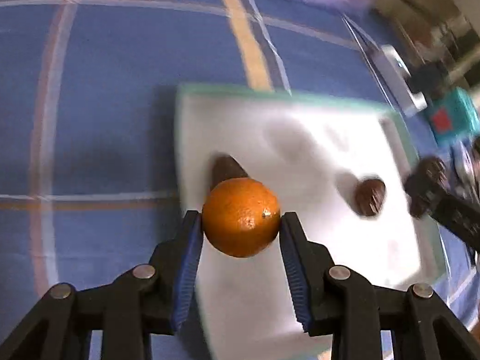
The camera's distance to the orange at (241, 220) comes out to 0.11m.
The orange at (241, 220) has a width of 0.03m.
